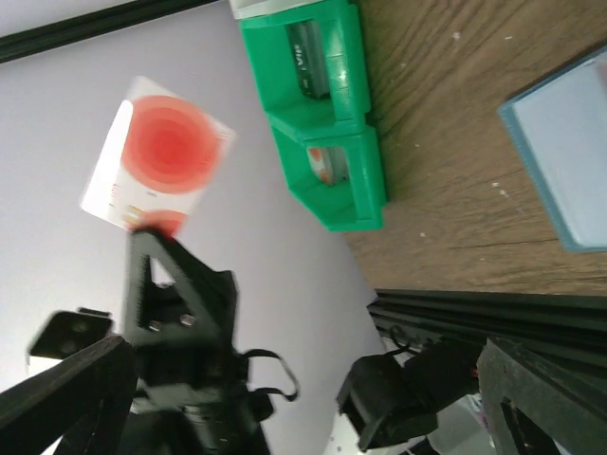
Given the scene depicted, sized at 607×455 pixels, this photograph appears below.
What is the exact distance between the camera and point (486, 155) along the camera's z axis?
27.4 centimetres

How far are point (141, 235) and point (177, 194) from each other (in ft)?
0.114

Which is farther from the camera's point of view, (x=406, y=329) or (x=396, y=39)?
(x=406, y=329)

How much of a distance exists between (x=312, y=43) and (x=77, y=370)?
42.9 cm

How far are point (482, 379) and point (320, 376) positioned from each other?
26.13 inches

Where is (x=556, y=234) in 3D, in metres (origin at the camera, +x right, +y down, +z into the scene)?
(0.171, 0.005, 0.245)

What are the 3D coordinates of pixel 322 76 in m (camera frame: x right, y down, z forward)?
(0.026, -0.181, 0.442)

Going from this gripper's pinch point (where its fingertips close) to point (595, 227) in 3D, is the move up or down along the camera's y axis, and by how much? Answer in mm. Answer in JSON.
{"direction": "up", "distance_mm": 35}

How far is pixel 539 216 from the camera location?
0.253 meters

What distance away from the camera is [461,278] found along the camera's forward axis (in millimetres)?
375

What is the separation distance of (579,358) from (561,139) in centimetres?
17.1

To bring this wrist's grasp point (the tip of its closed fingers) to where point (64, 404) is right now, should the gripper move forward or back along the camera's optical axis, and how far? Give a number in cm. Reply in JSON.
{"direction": "back", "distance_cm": 2.8}

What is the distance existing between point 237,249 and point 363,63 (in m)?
0.447

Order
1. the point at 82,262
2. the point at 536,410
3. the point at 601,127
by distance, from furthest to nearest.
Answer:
the point at 82,262, the point at 601,127, the point at 536,410

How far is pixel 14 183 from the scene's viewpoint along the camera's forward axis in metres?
0.669

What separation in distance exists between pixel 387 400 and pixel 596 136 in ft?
0.954

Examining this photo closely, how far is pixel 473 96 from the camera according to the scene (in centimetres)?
26.1

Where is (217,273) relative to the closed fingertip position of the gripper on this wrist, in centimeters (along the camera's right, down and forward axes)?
(-6.0, -0.2, 16.3)

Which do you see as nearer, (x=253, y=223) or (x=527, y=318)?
(x=527, y=318)

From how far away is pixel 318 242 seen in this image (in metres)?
0.741

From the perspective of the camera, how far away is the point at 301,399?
696mm

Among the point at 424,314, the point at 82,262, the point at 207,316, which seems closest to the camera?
the point at 207,316

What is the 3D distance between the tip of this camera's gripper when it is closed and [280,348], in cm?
63.9

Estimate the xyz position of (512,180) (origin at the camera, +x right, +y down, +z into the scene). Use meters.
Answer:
(0.150, -0.033, 0.261)

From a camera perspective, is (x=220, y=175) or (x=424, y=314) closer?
(x=424, y=314)

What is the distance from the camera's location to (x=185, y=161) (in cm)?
19.5

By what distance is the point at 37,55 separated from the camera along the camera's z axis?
2.325 ft
